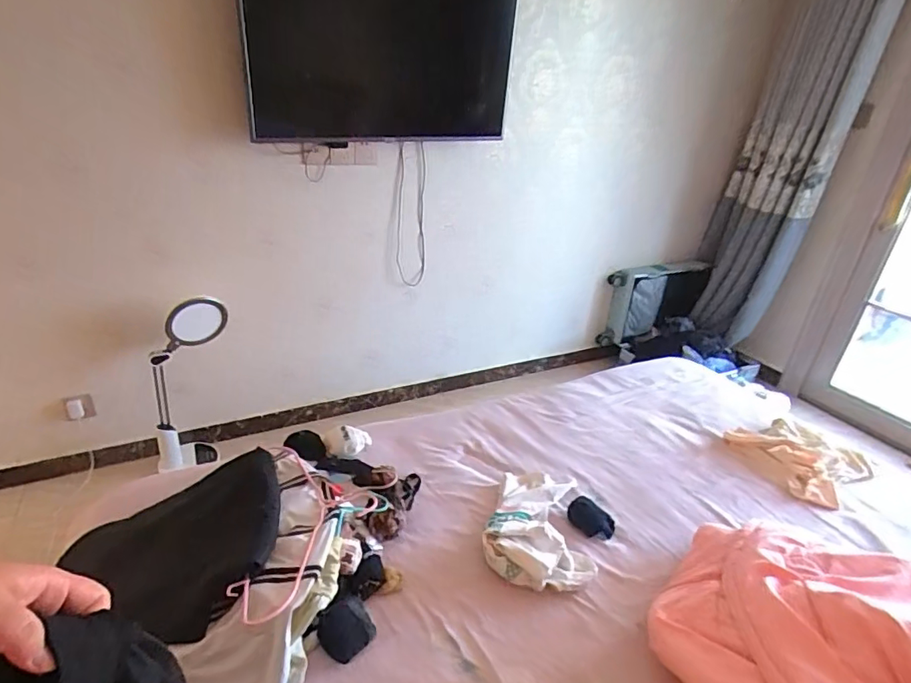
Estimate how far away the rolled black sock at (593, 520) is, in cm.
107.0
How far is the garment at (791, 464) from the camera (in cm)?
127.3
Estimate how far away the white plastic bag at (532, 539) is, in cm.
102.7
